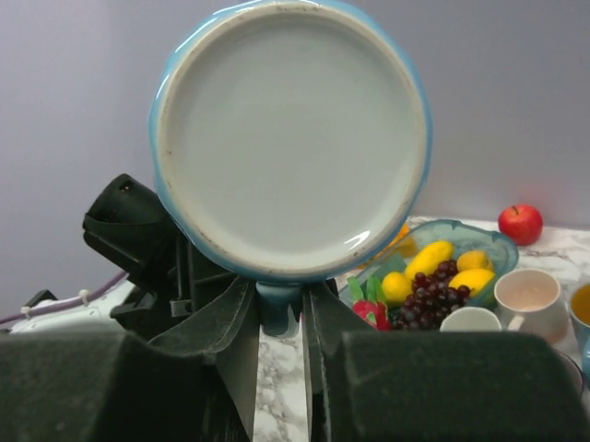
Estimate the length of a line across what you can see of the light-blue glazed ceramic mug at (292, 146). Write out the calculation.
True size ~ 7.2 cm
Edge pixels: (189, 36), (385, 245)
Size in pixels = sqrt((385 - 189)**2 + (245 - 36)**2) = 287 px
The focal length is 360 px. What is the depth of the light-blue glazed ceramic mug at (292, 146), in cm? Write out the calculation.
Distance = focal length * true size / size in pixels = 360 * 7.2 / 287 = 9.0 cm
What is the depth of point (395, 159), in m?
0.094
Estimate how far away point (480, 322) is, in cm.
52.5
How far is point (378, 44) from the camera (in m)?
0.087
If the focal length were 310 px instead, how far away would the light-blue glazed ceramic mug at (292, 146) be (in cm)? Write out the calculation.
Distance = focal length * true size / size in pixels = 310 * 7.2 / 287 = 7.8 cm
